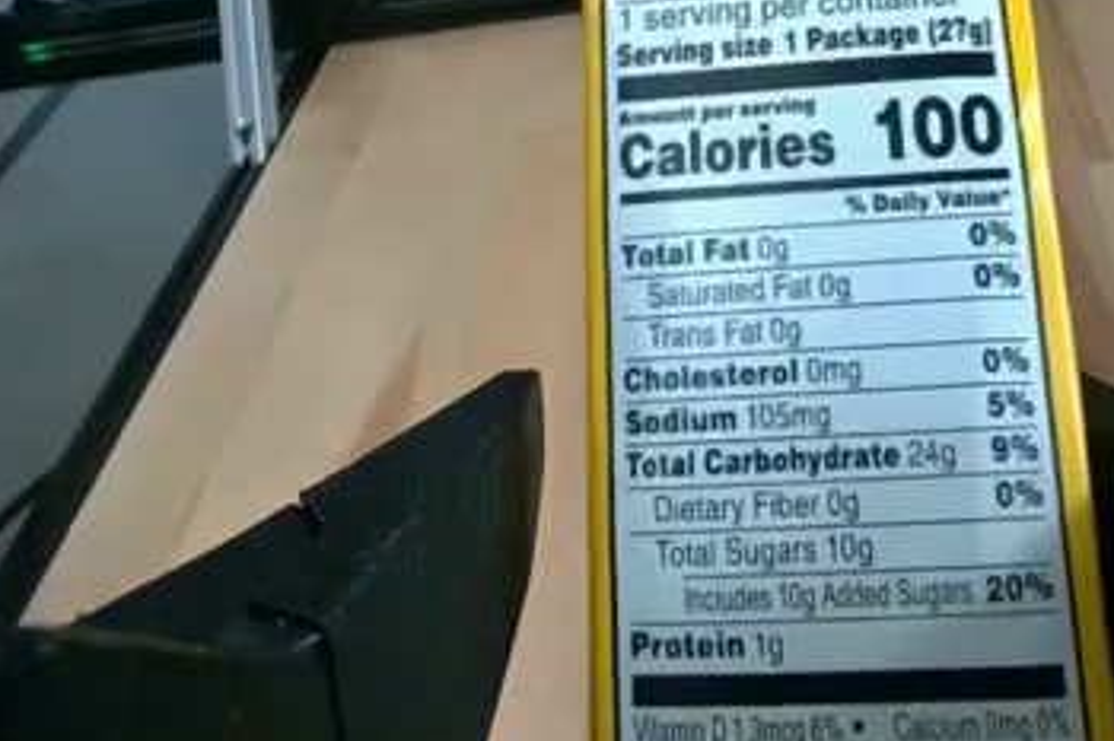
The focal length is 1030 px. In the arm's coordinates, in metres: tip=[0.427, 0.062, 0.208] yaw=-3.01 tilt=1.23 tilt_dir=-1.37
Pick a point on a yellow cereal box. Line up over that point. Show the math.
Yellow cereal box: at (848, 612)
Where the gripper would land: (801, 410)
Error right in the image ≈ 0.003 m
Error up in the image ≈ -0.029 m
Image right, in the arm's axes = (cos(yaw), sin(yaw)) = (cos(-3.01), sin(-3.01)) = (-0.991, -0.131)
Image up, in the arm's axes = (-sin(yaw), cos(yaw)) = (0.131, -0.991)
Move = error right × image right + error up × image up = 0.003 × (-0.991, -0.131) + (-0.029) × (0.131, -0.991) = (-0.007, 0.028) m
Goal = tip + move = (0.427, 0.062) + (-0.007, 0.028) = (0.420, 0.090) m
Length of the move = √((-0.007)² + 0.028²) = 0.029 m
Lined up before moving (within 0.02 m)? 0.029 ≥ 0.02, so no
